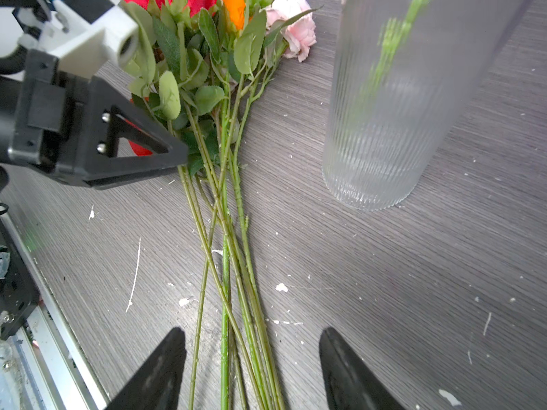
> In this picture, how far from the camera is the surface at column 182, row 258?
0.252m
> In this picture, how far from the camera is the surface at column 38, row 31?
0.154m
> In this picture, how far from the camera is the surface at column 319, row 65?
0.295m
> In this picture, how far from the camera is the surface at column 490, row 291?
0.190m
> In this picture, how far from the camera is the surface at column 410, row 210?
0.220m
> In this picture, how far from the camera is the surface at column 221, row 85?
0.258m
